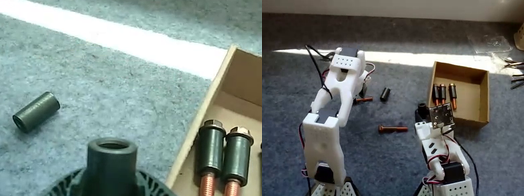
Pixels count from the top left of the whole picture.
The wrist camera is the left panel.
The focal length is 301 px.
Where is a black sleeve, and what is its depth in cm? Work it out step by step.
Pixel: (112, 189)
Endpoints: (81, 188), (138, 190)
Size in pixels = √((138 - 81)² + (190 - 188)²) = 57 px
Actual size ≈ 2.2 cm
Distance from the camera = focal length · actual size / size in pixels = 301 · 2.2 / 57 = 11.6 cm
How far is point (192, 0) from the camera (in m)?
0.374
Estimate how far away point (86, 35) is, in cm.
31.6
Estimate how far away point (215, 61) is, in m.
0.307
